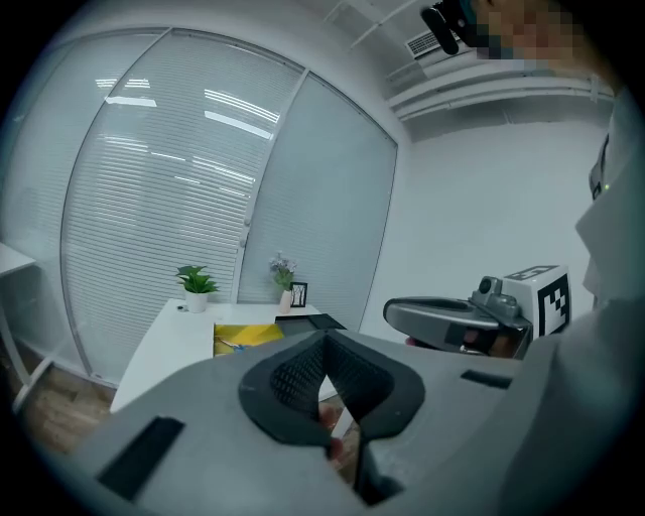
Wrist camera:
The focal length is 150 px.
point column 370, row 202 z-depth (meters): 1.187
point column 318, row 326 camera depth (meters): 0.579
point column 458, row 273/point column 413, row 272 farther from lens: point column 413, row 272
